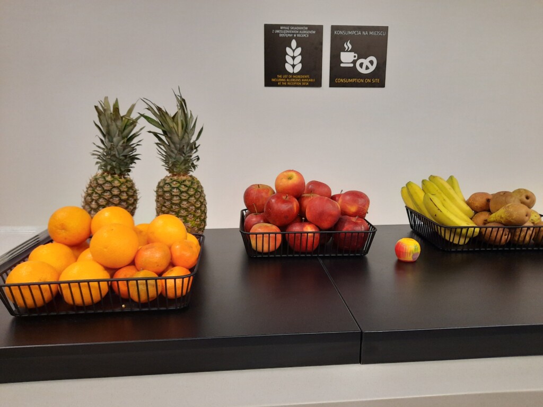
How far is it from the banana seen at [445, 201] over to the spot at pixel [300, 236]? 14.6 in.
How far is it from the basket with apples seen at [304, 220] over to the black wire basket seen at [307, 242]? 2.7 in.
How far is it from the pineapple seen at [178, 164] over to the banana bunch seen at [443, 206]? 24.9 in.
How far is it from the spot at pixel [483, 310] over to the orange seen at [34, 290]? 29.0 in.
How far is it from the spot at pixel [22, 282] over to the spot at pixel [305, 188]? 24.0 in.
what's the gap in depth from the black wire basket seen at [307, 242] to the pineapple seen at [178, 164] 8.5 in.
